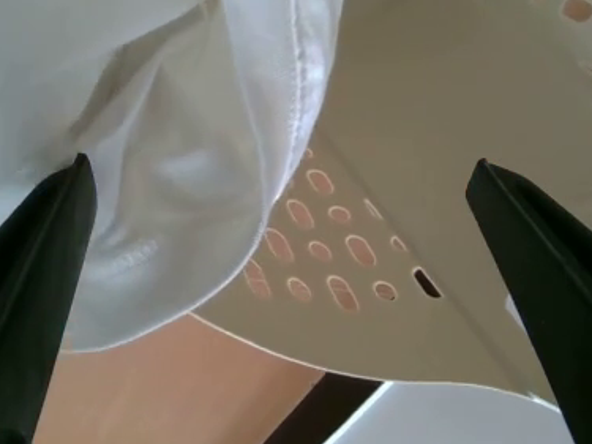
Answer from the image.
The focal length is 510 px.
1. Depth-wise, the point at x=453, y=275 or the point at x=76, y=421: which comes first?
the point at x=453, y=275
2. Please give distance of the point at x=365, y=343 from the point at x=438, y=362.
around 47 mm
3. Range to the point at x=360, y=90?
around 427 mm
4. Can you tell how far the point at x=438, y=362 is from the camera?
around 300 mm
5. Check if the point at x=365, y=343 is closer to camera than the point at x=337, y=161.
yes
